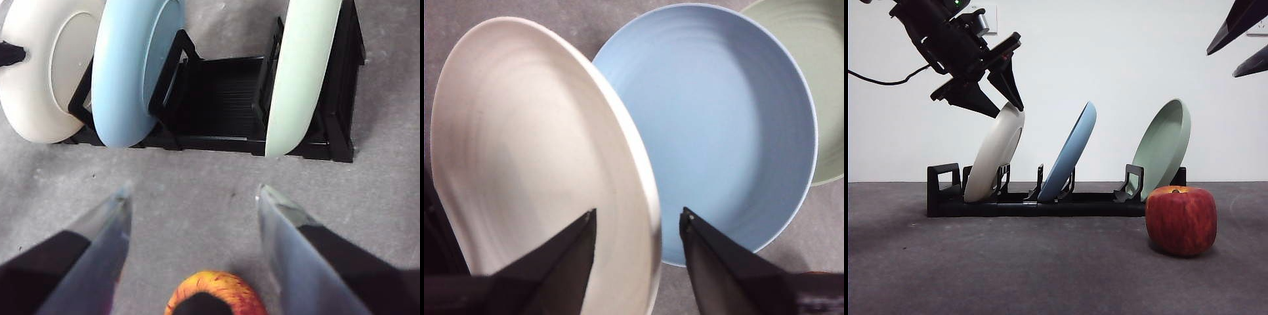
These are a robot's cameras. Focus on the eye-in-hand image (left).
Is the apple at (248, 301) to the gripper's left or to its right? right
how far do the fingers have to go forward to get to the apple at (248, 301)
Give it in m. 0.084 meters
